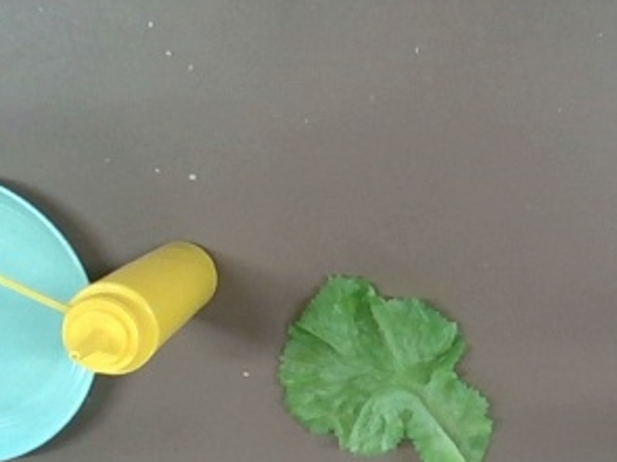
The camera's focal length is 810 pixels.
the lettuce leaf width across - 14.7 cm
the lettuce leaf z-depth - 54.4 cm
